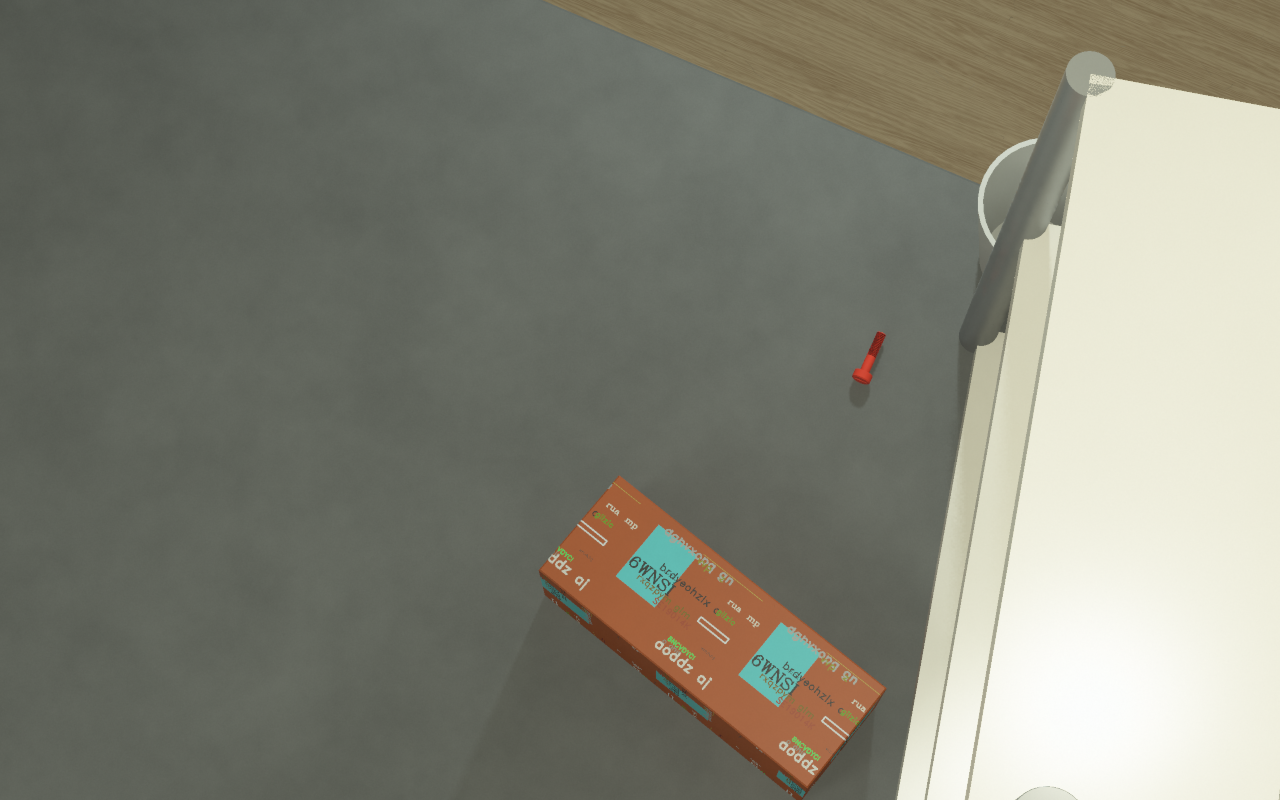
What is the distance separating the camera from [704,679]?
4.155 ft

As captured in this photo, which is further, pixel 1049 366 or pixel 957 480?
pixel 957 480

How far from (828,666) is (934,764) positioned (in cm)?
15.0

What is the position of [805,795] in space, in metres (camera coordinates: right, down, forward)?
(0.094, 0.224, 1.319)

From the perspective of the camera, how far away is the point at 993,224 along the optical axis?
140.0 centimetres

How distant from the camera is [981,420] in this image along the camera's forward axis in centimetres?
136.5

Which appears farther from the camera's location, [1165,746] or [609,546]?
[609,546]

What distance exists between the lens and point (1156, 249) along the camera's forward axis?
1.003 metres

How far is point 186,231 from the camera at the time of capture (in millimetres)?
1417

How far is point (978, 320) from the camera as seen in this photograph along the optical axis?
133.8cm

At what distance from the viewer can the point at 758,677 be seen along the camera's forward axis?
126.7 cm

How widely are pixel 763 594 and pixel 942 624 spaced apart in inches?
4.70

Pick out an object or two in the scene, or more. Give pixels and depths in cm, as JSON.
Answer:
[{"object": "bolt", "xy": [869, 360], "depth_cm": 138.2}]

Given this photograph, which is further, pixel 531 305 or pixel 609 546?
pixel 531 305

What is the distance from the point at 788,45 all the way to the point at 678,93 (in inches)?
34.03

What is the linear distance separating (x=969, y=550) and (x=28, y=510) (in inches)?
22.25

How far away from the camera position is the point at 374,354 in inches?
54.92

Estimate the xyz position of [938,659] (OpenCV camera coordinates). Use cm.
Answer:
(17.0, 14.8, 132.6)
